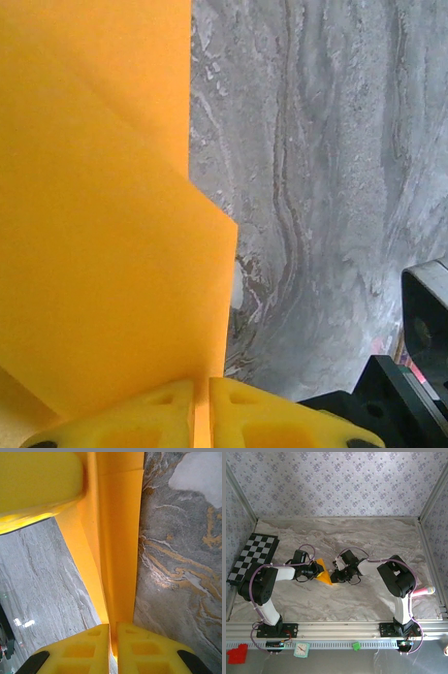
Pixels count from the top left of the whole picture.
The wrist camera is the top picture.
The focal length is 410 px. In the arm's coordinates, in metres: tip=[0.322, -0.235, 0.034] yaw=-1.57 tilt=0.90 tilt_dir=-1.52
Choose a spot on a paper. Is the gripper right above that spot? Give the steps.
Paper: at (46, 237)
Going straight down, the gripper lands at: (138, 364)
Gap right in the picture ≈ -0.026 m
Gap up in the picture ≈ 0.046 m
Picture right, in the arm's axes = (cos(yaw), sin(yaw)) = (cos(-1.57), sin(-1.57)) = (0.001, -1.000)
Picture up, in the arm's axes = (-sin(yaw), cos(yaw)) = (1.000, 0.001)
Move = gap right · picture right + gap up · picture up = -0.026 · (0.001, -1.000) + 0.046 · (1.000, 0.001) = (0.046, 0.026) m
New position = tip + move = (0.322, -0.235) + (0.046, 0.026) = (0.368, -0.209) m
Length of the move = √(0.046² + 0.026²) = 0.053 m
Lined up (within 0.02 m)? 0.053 ≥ 0.02, so no
